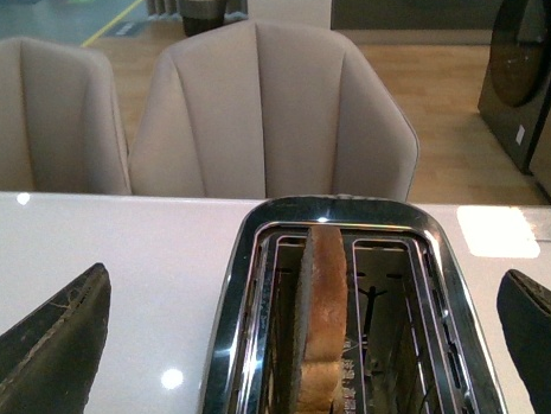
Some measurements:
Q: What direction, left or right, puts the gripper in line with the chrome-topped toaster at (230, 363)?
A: left
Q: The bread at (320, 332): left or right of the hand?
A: right
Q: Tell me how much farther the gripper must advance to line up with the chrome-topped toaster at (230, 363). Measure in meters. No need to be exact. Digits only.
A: 0.09
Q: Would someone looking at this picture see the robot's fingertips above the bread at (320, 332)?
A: yes
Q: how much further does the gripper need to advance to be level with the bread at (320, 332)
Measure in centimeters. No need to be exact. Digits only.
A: 8
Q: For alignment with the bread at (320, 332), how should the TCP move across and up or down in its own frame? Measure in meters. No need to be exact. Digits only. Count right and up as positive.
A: (0.02, -0.11)
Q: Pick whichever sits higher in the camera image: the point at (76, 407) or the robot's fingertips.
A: the robot's fingertips
